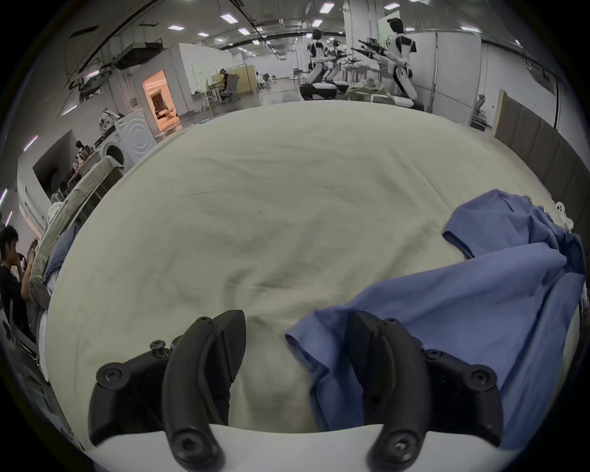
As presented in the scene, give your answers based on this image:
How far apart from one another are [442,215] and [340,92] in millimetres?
4859

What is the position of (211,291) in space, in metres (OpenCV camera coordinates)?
(-0.062, 0.040, 0.117)

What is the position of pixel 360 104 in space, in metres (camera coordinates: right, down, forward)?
(0.253, -0.519, 0.522)

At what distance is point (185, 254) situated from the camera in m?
0.143

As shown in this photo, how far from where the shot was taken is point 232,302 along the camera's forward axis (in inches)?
4.38

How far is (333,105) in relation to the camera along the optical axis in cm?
49.4

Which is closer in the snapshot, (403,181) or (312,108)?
(403,181)

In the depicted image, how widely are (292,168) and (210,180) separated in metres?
0.117

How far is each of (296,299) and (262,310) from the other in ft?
0.083

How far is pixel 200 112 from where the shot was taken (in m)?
4.727

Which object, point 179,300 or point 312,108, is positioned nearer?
point 179,300

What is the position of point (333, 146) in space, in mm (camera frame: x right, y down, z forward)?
(59, -140, 244)

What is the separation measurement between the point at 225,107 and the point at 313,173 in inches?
241.24

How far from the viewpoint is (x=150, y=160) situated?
398 mm

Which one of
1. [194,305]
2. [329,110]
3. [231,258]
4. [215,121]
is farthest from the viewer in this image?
[215,121]

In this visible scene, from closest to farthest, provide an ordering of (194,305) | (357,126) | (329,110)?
(194,305) → (357,126) → (329,110)

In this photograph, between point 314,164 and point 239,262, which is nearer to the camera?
point 239,262

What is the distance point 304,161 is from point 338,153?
53 millimetres

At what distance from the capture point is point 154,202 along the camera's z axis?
0.708ft

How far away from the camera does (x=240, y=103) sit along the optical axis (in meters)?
4.156

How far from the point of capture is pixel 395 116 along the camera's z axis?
0.396 metres

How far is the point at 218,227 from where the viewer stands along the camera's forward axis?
0.519 ft

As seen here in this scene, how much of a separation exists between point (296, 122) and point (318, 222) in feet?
1.081
